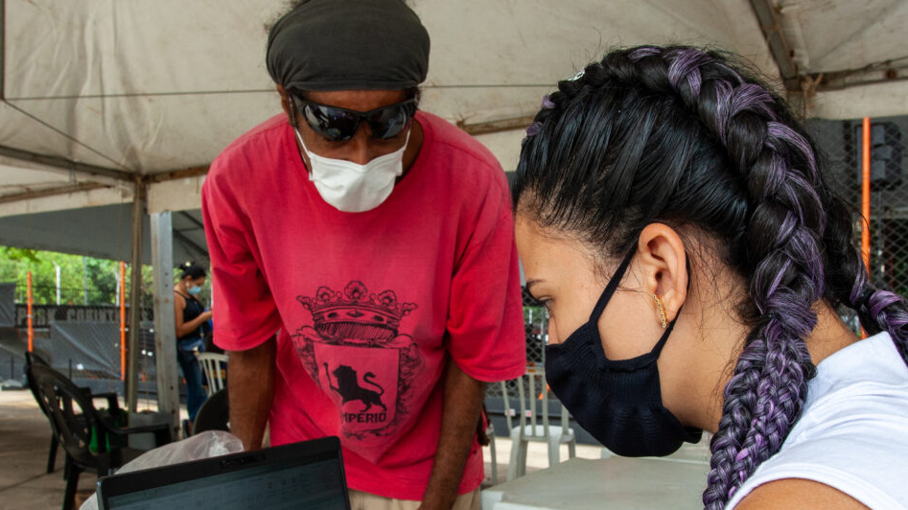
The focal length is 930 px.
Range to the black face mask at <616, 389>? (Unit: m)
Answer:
Its depth is about 0.844 m.
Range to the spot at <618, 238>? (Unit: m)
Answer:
0.778 m.
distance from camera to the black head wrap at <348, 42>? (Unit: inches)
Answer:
Estimated at 43.8 in.
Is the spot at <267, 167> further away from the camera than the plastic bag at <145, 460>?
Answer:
Yes
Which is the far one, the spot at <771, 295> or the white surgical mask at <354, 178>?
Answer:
It would be the white surgical mask at <354, 178>.
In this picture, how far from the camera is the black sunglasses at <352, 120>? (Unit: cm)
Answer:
Approximately 116.2 cm.
